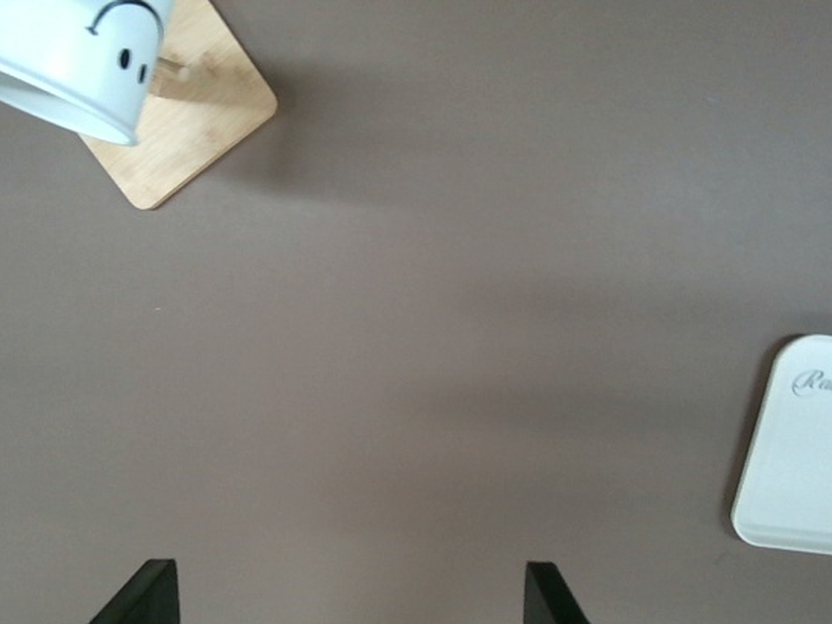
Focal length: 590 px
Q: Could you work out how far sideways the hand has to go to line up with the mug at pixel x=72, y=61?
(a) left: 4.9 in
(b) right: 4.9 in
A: a
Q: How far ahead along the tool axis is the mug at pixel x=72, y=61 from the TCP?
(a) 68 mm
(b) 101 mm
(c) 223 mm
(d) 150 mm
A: b
